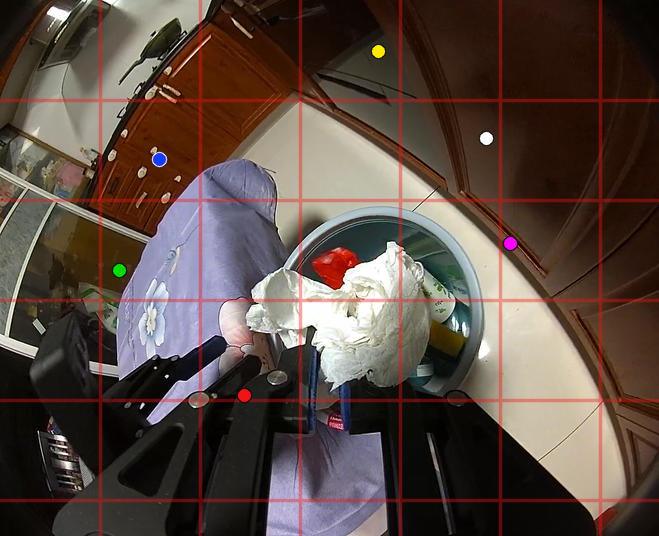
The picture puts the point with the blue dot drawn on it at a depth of 107 centimeters.
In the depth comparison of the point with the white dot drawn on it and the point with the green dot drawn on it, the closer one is the point with the white dot drawn on it.
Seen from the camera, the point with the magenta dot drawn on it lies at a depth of 43 centimeters.
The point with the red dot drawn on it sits 7 centimeters from the camera.
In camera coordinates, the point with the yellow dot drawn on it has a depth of 28 centimeters.
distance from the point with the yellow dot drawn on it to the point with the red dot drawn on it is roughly 45 centimeters
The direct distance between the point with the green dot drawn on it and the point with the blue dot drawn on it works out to 87 centimeters.
